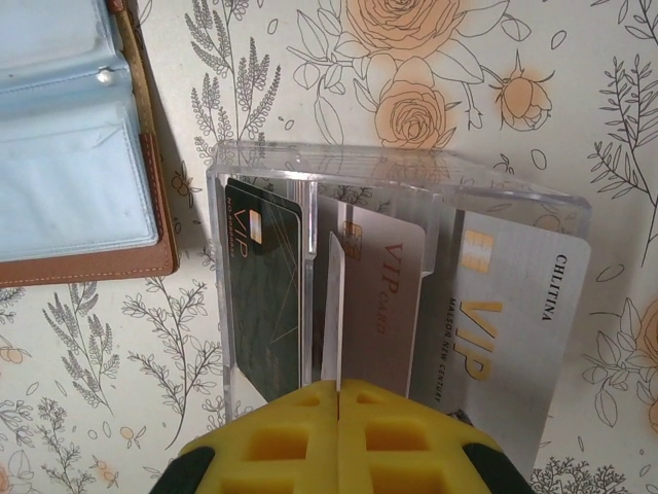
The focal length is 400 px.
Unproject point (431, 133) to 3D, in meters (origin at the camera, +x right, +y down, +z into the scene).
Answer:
(0.037, -0.042, 0.149)

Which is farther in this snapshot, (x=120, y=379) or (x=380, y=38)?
(x=120, y=379)

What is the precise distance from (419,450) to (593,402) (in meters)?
0.150

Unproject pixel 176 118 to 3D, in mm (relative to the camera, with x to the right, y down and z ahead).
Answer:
(-63, -51, 161)

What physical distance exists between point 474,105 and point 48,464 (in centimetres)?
30.7

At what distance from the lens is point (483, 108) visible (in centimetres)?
14.4

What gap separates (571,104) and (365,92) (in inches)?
2.85

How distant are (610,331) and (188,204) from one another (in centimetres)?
18.6

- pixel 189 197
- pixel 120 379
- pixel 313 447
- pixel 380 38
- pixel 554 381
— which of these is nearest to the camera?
pixel 313 447

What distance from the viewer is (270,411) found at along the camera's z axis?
7.5cm

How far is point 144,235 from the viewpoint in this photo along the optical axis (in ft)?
0.527

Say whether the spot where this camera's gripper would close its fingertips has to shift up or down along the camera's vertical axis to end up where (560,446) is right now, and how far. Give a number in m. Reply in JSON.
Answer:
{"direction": "down", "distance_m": 0.058}

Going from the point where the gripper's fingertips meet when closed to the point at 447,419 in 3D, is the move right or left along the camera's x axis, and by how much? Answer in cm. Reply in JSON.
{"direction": "right", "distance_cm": 1.9}

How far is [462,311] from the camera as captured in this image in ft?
0.387

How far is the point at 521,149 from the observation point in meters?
0.147

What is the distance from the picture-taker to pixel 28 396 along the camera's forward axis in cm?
22.6

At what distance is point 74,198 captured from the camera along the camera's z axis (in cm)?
16.2

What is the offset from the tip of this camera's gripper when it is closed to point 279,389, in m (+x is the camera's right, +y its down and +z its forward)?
(-0.021, 0.019, 0.059)

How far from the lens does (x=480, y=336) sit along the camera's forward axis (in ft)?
0.378

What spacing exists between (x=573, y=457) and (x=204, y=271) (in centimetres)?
19.4

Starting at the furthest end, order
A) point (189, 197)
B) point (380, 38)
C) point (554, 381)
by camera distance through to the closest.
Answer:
point (189, 197) → point (380, 38) → point (554, 381)

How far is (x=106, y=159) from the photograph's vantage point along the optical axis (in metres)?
0.156

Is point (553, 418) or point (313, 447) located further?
point (553, 418)

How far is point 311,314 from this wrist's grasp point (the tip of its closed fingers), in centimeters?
4.0

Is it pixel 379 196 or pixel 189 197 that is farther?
pixel 189 197

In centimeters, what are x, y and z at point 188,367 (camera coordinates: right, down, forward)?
(-7.3, 6.1, 20.3)

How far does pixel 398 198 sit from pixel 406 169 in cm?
1.8
